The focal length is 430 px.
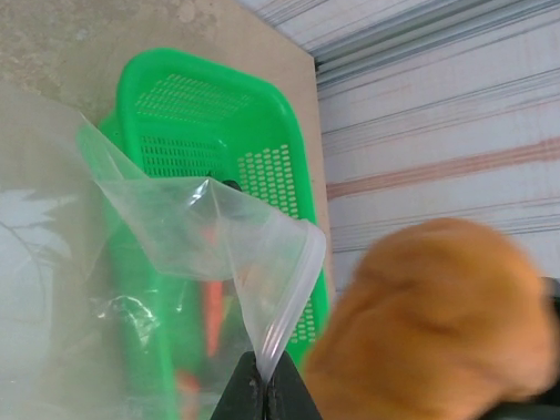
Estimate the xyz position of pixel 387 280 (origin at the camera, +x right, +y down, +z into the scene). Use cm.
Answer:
(2.8, 1.8, 11.3)

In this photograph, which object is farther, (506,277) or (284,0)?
(284,0)

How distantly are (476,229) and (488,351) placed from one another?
1.14 inches

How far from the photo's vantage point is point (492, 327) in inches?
3.80

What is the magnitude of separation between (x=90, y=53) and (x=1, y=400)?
31.5 centimetres

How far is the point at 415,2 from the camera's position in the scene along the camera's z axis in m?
0.733

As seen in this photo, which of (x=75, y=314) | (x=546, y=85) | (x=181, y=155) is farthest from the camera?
(x=546, y=85)

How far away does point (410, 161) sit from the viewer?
0.779 m

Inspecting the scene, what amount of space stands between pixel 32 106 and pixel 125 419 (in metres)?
0.281

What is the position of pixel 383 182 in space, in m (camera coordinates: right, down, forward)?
(0.188, -0.050, 0.802)

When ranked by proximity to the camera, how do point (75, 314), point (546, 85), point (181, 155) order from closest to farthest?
point (75, 314) < point (181, 155) < point (546, 85)

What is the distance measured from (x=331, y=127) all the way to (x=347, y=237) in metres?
0.221

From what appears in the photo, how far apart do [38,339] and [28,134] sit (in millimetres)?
166

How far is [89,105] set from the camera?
40.4 centimetres

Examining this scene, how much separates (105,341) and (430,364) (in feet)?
1.085

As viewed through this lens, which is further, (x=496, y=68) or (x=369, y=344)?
(x=496, y=68)

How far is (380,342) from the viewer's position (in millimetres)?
111

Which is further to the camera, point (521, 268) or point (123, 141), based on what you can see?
point (123, 141)

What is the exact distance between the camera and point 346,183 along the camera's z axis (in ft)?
2.765

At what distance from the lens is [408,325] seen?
4.20 inches

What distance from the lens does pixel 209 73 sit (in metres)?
0.415

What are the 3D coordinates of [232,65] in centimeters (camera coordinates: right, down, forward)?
(-6.7, -20.2, 60.8)

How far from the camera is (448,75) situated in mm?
756
